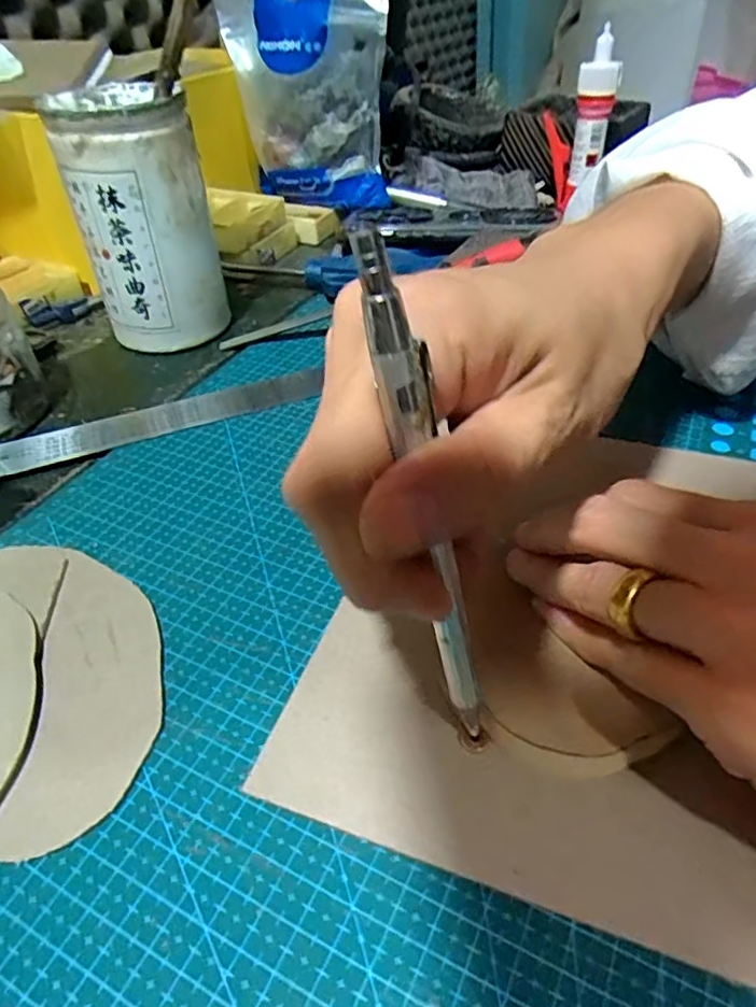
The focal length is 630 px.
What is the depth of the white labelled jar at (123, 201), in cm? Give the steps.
Edges: (105, 83), (174, 353)
Physical size ≈ 16.2 cm
Size in pixels = √((174 - 105)² + (353 - 83)²) = 279 px
Distance = focal length × physical size / size in pixels = 630 × 16.2 / 279 = 36.6 cm
